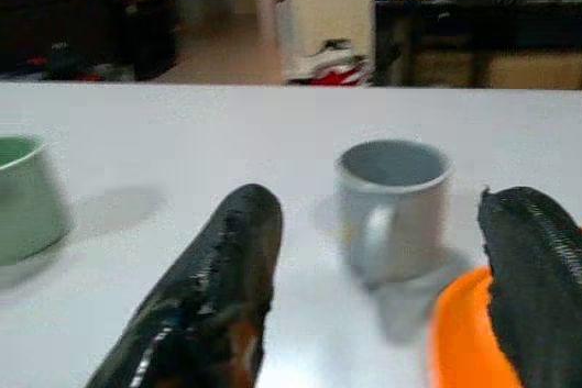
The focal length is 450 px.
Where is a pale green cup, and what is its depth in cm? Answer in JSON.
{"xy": [26, 197], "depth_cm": 34.7}
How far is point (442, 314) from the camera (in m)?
0.239
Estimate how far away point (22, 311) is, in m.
0.309
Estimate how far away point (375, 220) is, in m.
0.301
